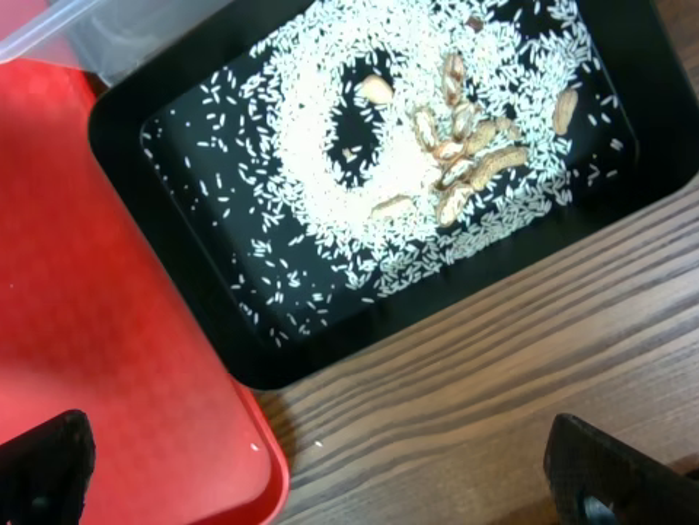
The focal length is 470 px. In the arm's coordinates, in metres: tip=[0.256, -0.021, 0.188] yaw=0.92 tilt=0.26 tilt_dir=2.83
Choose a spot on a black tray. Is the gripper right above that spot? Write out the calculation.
Black tray: pixel (664, 129)
Going straight down, the gripper lands at: (348, 260)
Offset right in the image ~ 0.159 m
Offset up in the image ~ 0.075 m
Image right, in the arm's axes = (cos(yaw), sin(yaw)) = (cos(0.92), sin(0.92)) = (0.606, 0.796)
Image up, in the arm's axes = (-sin(yaw), cos(yaw)) = (-0.796, 0.606)
Move = offset right * image right + offset up * image up = 0.159 * (0.606, 0.796) + 0.075 * (-0.796, 0.606) = (0.037, 0.172) m
New position = tip + move = (0.256, -0.021) + (0.037, 0.172) = (0.293, 0.151) m
Length of the move = sqrt(0.037**2 + 0.172**2) = 0.176 m
Lined up (within 0.02 m)? 0.176 >= 0.02, so no
